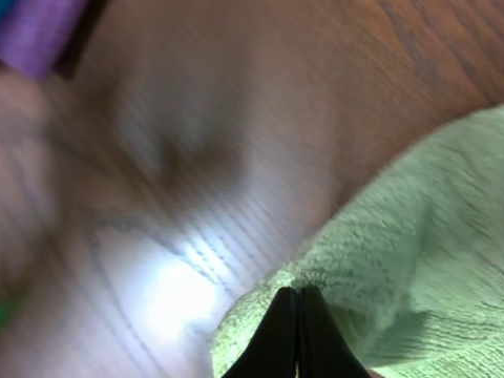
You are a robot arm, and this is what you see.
Does the left side of the frame lie nearer to the purple cloth at [28, 38] than the right side does?

yes

If you cut the photo in half but wanted to keep the part of the purple cloth at [28, 38], which half would you keep, right or left?

left

